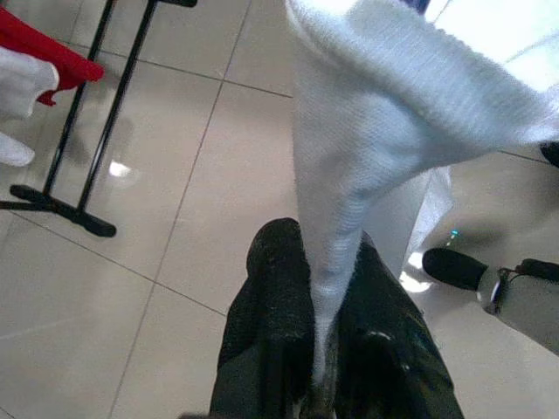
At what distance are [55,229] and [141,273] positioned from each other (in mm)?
308

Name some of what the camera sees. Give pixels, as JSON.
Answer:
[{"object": "white fabric", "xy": [349, 175]}]

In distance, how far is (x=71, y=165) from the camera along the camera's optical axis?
1.004m

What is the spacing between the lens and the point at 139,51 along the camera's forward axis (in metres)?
0.946

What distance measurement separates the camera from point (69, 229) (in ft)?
3.205

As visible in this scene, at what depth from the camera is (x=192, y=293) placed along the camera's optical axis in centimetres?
86.9

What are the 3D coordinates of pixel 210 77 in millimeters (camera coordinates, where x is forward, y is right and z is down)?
(884, -175, -337)

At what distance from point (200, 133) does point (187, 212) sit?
0.657 feet

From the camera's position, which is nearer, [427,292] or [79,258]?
[427,292]

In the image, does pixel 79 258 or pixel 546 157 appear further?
pixel 79 258

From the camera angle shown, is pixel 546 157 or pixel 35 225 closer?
pixel 546 157

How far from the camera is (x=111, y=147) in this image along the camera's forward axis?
95.5cm

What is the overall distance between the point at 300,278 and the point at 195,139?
2.864 feet

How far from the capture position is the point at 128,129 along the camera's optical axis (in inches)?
37.08

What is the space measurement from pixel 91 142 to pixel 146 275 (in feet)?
1.335

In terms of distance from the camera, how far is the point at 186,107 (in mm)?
896

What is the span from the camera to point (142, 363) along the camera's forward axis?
899mm

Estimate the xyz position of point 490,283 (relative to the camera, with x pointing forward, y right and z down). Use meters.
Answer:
(0.475, 0.281, 0.095)
